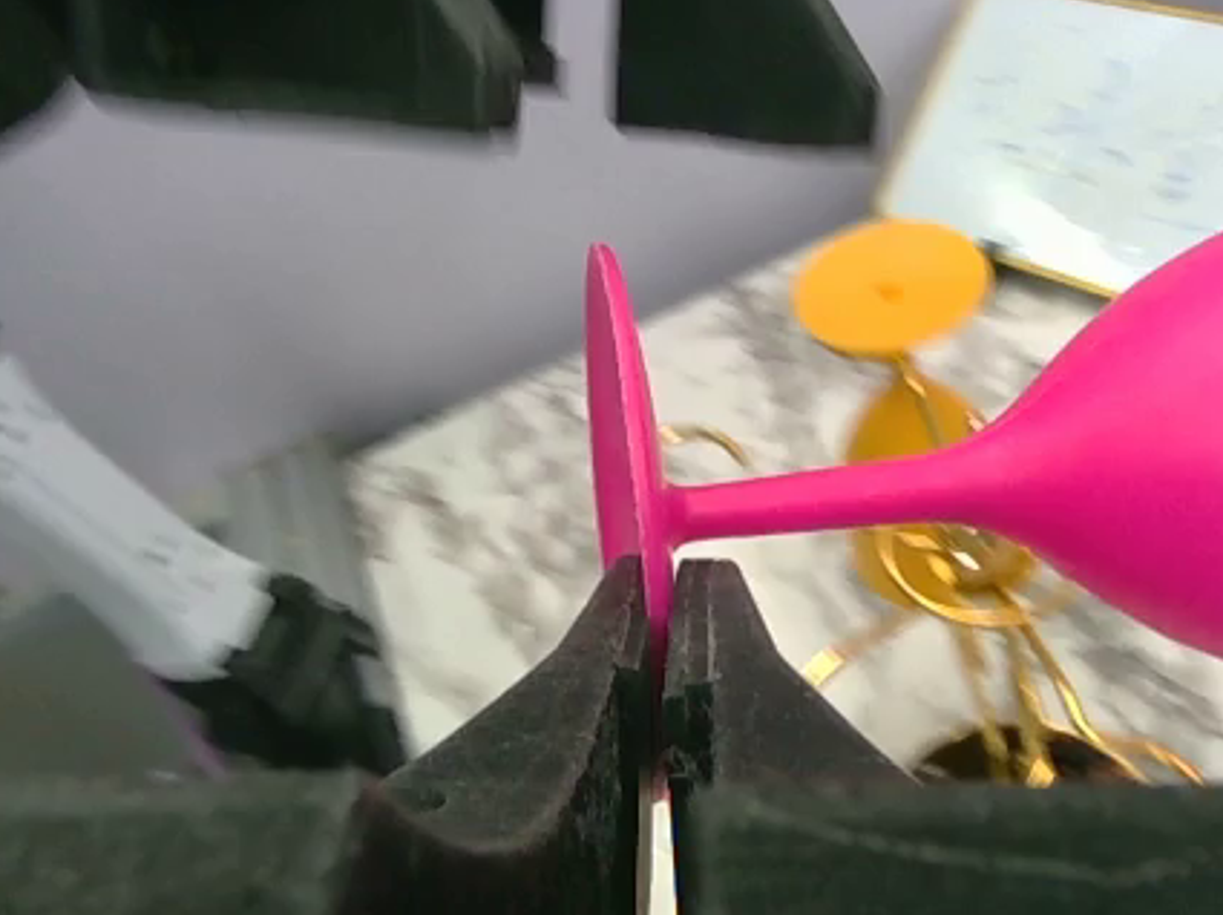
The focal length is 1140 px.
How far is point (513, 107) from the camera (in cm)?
14.4
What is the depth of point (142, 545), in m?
0.56
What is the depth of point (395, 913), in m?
0.03
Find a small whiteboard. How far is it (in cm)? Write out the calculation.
Pixel: (1094, 130)
Opposite edges: (1096, 290), (1147, 4)
Size in pixels = sqrt((1147 - 1096)^2 + (290 - 4)^2) = 291 px
Actual size ≈ 21.5 cm
Distance = focal length * actual size / size in pixels = 1140 * 21.5 / 291 = 84.2 cm
